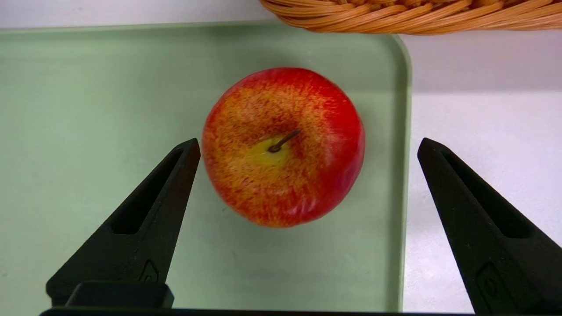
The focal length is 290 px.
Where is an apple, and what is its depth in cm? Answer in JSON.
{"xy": [283, 132], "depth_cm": 12.0}
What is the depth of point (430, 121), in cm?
17.9
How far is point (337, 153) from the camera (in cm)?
11.5
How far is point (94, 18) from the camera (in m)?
0.203
